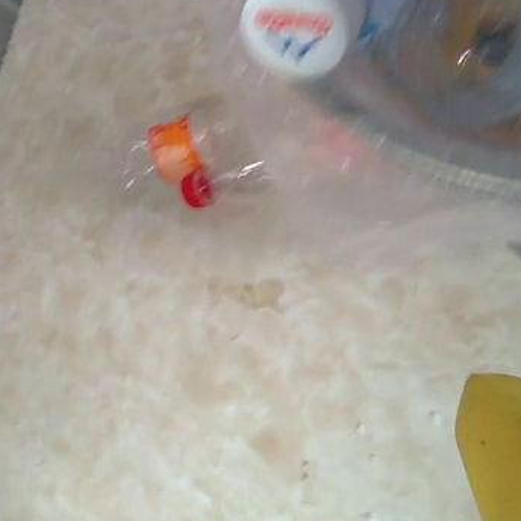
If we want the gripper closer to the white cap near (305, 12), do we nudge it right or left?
right

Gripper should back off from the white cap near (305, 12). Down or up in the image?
down

